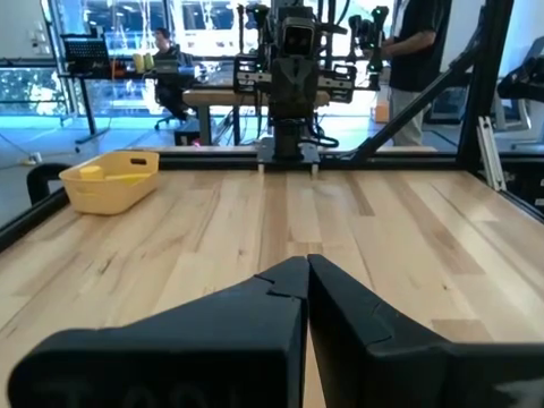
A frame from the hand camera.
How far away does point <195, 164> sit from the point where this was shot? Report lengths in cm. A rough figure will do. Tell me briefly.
Roughly 76 centimetres from the viewpoint.
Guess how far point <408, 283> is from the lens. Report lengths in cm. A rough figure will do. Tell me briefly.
I'd say 39 centimetres.
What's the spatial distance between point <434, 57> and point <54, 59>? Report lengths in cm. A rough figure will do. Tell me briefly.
The distance is about 416 centimetres.
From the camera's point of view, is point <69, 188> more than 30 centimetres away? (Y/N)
Y
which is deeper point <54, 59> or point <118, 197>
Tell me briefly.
Point <54, 59> is more distant.
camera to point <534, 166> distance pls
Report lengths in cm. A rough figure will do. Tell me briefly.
I'd estimate 73 centimetres.
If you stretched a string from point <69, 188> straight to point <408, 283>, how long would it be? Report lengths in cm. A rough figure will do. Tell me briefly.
Roughly 49 centimetres.
